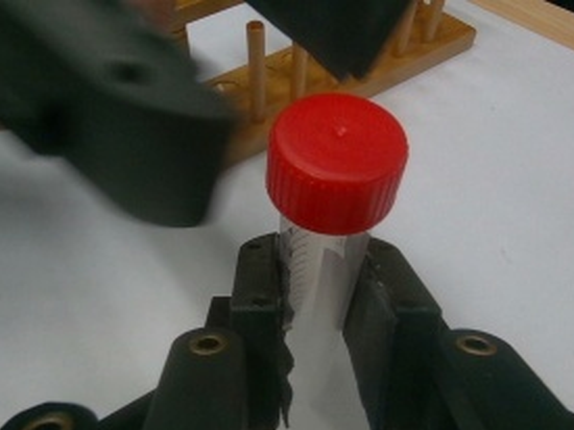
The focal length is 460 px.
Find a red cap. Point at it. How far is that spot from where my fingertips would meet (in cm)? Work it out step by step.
Where the fingertips would meet: at (306, 276), depth ≈ 11.2 cm
Red cap: at (337, 140), depth ≈ 5.6 cm
Forward = object depth - fingertip depth = 5.6 - 11.2 = -5.6 cm
Right of the fingertips ≈ -0.1 cm
Down from the fingertips ≈ -2.0 cm
Straight-line distance = √(forward² + right² + down²) = √((-5.6)² + (-0.1)² + (-2.0)²) = 5.9 cm
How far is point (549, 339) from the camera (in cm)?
20.6
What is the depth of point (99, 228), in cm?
25.0
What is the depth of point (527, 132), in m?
0.291
